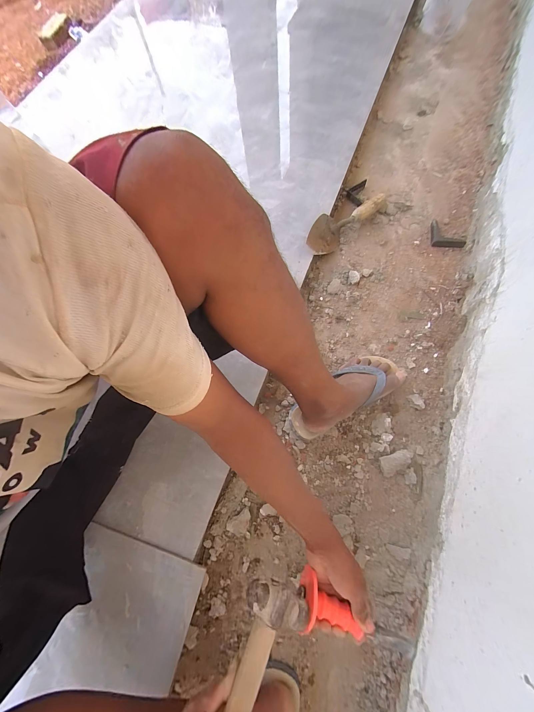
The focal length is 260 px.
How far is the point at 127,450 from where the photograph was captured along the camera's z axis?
43.8 cm

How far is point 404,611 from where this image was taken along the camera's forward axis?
1.413 ft

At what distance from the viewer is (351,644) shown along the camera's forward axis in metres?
0.438

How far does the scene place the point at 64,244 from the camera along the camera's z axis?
0.135 meters

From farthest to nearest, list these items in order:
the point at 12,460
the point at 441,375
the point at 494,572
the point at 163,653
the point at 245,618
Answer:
1. the point at 441,375
2. the point at 245,618
3. the point at 163,653
4. the point at 494,572
5. the point at 12,460

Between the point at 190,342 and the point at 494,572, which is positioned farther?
the point at 494,572

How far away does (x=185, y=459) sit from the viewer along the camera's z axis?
49.9 centimetres

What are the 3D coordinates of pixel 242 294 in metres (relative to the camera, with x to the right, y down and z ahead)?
(-0.023, -0.057, 0.240)

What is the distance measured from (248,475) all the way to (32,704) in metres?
0.364

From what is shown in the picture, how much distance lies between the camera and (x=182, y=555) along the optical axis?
454 millimetres

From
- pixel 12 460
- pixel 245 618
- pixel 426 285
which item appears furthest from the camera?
pixel 426 285

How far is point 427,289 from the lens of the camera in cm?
62.3

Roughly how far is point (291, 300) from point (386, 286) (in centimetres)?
44.2

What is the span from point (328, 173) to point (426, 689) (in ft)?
3.265

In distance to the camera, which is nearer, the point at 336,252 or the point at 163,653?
the point at 163,653

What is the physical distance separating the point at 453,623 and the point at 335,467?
0.244 metres

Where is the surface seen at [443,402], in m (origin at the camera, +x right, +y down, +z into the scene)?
(0.362, 0.096, 0.527)

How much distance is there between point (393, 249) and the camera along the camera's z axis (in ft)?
2.190

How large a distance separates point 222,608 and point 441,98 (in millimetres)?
1425

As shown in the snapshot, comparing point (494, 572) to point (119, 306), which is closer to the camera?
point (119, 306)

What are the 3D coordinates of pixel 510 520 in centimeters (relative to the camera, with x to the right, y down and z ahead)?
(28.0, 18.9, 29.5)

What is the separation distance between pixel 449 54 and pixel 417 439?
1.238 metres

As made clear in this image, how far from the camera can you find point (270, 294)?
10.37 inches
